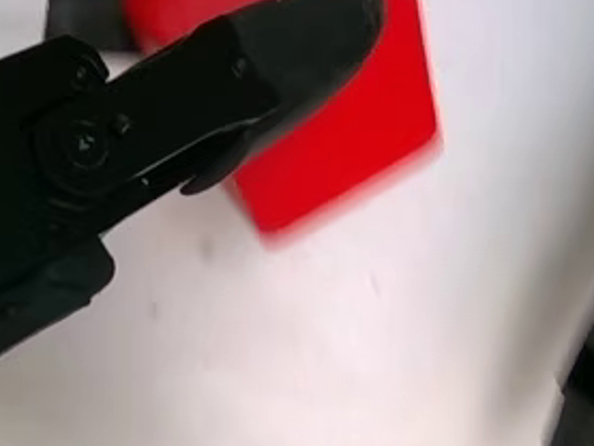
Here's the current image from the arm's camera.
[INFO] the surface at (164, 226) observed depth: 242 millimeters
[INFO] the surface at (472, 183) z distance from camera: 293 millimeters
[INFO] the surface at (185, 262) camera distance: 255 millimeters
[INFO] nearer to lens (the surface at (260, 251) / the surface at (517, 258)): the surface at (260, 251)
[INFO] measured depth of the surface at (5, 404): 252 millimeters
